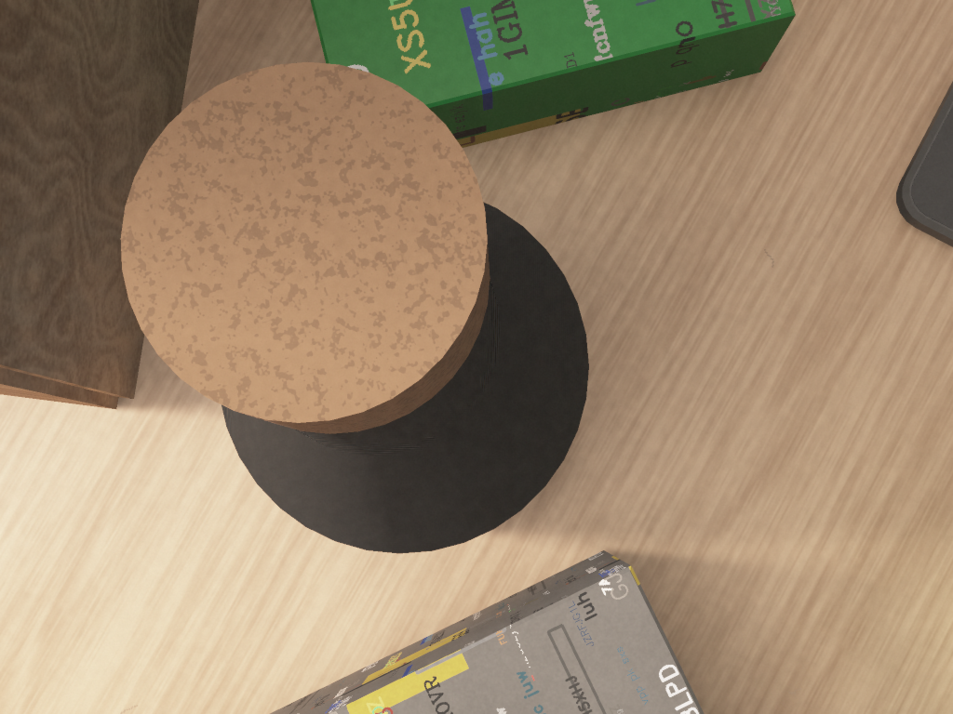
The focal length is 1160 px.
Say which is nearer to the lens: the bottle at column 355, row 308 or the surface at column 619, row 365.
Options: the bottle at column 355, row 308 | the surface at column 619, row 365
the bottle at column 355, row 308
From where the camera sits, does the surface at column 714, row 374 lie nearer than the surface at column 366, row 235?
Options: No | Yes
No
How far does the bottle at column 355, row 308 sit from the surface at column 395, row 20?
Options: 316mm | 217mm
217mm
